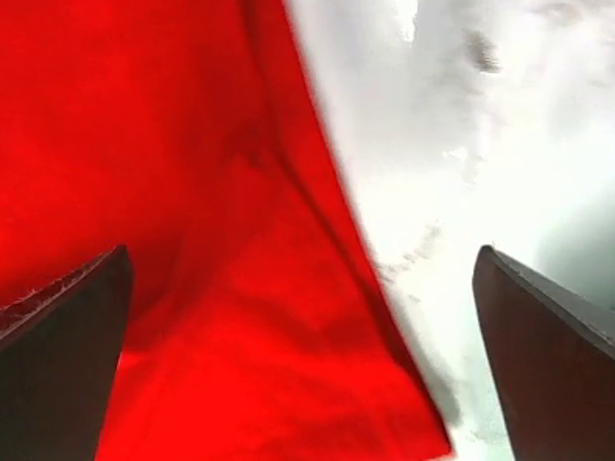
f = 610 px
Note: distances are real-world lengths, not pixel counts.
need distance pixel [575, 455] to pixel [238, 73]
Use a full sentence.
A straight line from pixel [575, 455] to pixel [238, 73] would be 119 mm long.

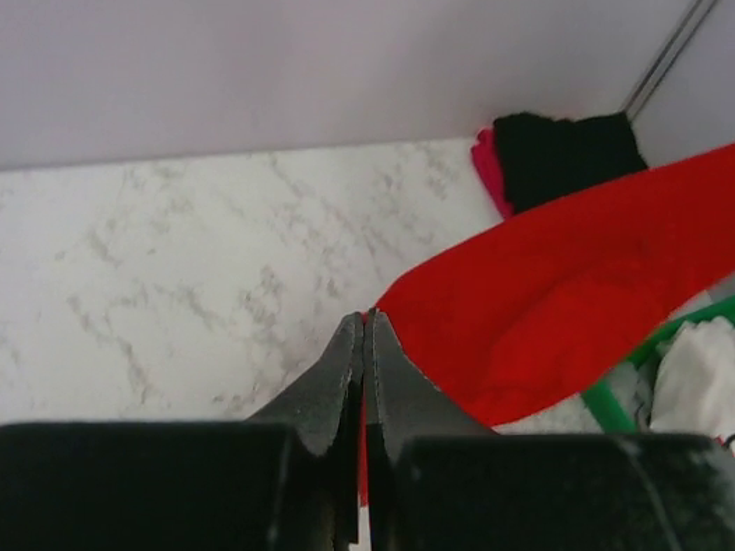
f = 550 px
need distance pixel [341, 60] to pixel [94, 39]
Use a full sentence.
A straight line from pixel [341, 60] to pixel [94, 39] would be 317 mm long.

